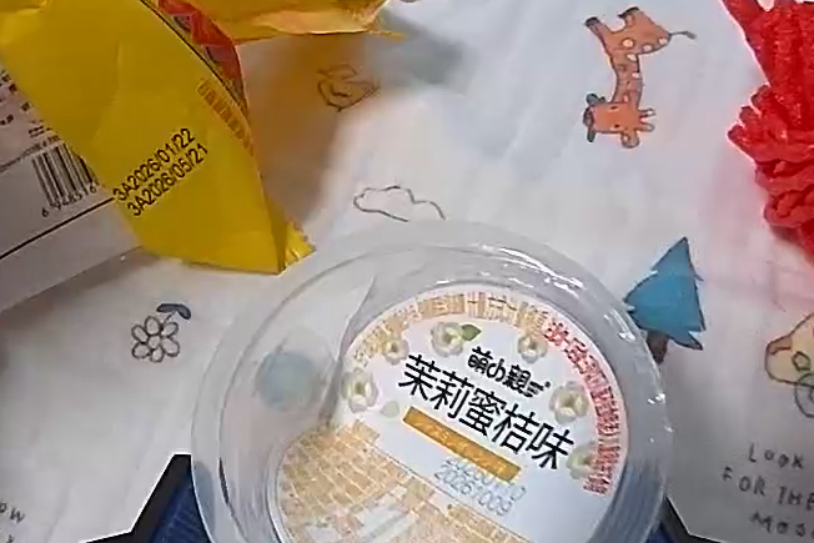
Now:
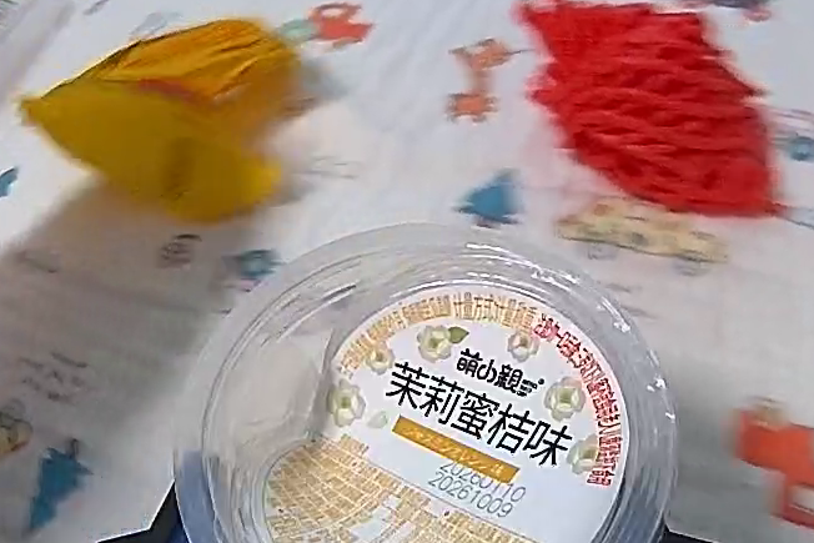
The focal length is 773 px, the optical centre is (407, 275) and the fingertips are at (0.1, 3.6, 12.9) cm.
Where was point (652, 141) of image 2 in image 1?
out of view
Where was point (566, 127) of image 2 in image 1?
[798, 202]
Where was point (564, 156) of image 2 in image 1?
[774, 229]
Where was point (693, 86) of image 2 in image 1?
out of view
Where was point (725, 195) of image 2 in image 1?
out of view
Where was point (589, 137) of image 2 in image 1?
out of view
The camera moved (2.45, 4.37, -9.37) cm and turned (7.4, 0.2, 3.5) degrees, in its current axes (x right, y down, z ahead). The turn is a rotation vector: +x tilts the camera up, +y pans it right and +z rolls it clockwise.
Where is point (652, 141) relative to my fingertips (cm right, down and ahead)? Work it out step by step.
In image 1: out of view, so can't triangulate
Estimated depth ≈ 20.9 cm
Right of the camera ≈ 7.0 cm
Down from the camera ≈ -3.8 cm
Offset = (right, down, depth) − fingertips = (7.0, -3.8, 20.9) − (0.1, 3.6, 12.9) = (6.9, -7.4, 8.0) cm
Between the fingers? no
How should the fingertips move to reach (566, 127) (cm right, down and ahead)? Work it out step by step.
In image 1: (798, 202)
Lens distortion: too large to triangulate
Estimated depth ≈ 22.9 cm
Right of the camera = (x − centre x) × depth ÷ focal length = (566 − 407) × 22.9 ÷ 773 = 4.7 cm
Down from the camera = (y − centre y) × depth ÷ focal length = (127 − 275) × 22.9 ÷ 773 = -4.4 cm
Offset = (right, down, depth) − fingertips = (4.7, -4.4, 22.9) − (0.1, 3.6, 12.9) = (4.6, -8.0, 10.0) cm
Between the fingers? no
